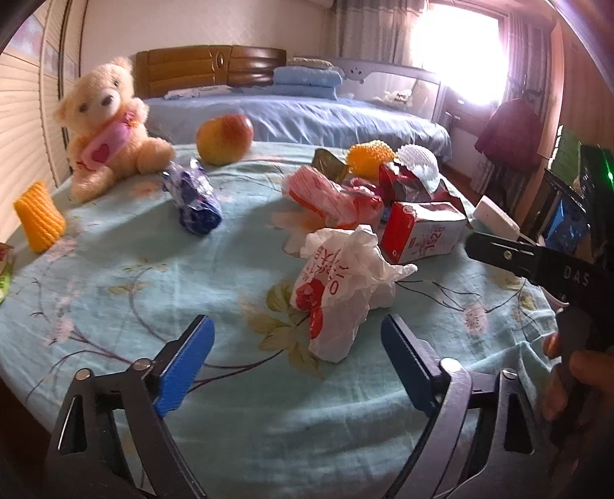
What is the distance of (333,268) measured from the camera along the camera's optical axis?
119 mm

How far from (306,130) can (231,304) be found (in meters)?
0.54

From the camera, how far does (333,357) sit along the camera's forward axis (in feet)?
0.42

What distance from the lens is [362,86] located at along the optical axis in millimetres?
1832

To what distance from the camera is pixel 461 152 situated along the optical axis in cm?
196.7

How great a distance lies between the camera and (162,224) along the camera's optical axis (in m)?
0.22

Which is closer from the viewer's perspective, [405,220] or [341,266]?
[341,266]

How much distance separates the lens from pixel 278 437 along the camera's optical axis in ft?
0.31

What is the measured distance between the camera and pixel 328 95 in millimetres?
1549

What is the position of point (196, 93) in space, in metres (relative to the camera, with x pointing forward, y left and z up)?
(1.580, 0.861, 1.375)

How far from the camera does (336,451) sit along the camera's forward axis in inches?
3.46

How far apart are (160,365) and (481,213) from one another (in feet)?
1.19

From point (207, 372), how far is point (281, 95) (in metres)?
1.88

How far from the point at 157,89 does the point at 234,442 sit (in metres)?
2.52

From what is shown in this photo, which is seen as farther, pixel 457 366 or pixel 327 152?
pixel 327 152

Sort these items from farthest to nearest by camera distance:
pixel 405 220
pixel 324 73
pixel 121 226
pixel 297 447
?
1. pixel 324 73
2. pixel 121 226
3. pixel 405 220
4. pixel 297 447

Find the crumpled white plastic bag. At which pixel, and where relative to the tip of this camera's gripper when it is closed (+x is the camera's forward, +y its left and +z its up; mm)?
(342,292), offset (-14, -23, 15)

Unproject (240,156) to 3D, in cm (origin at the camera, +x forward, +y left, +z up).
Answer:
(35.7, 9.0, 15.6)
